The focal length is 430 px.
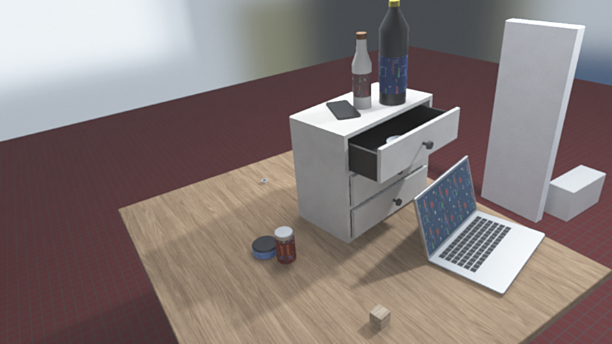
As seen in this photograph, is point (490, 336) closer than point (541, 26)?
Yes

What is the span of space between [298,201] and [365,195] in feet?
0.881

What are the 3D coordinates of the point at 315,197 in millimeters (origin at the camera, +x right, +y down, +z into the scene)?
(30, 84, 1404)

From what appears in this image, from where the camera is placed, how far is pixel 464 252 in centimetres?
126.2

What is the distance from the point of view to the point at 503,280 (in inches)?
45.47

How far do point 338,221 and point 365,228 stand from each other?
0.098 meters

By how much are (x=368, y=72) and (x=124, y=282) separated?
1.947 meters

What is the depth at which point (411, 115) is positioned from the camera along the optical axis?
1.483 m

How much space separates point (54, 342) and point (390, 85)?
204.0cm

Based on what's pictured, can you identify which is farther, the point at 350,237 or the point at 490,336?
the point at 350,237

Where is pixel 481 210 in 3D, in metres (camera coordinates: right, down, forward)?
(0.603, 0.133, 1.465)

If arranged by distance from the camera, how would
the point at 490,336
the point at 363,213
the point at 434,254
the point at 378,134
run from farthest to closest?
the point at 378,134 > the point at 363,213 > the point at 434,254 > the point at 490,336

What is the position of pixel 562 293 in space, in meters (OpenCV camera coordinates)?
(0.670, 0.319, 1.113)

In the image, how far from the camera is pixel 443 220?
129.8 cm

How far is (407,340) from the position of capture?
3.357 ft

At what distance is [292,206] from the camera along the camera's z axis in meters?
1.579

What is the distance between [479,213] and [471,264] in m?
0.268

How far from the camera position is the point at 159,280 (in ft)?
4.197

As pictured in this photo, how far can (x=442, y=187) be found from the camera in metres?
1.288

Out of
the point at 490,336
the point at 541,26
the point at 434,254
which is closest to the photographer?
the point at 490,336

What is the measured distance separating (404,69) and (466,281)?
0.649m

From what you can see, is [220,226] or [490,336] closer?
[490,336]

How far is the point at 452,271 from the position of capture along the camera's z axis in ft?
3.941
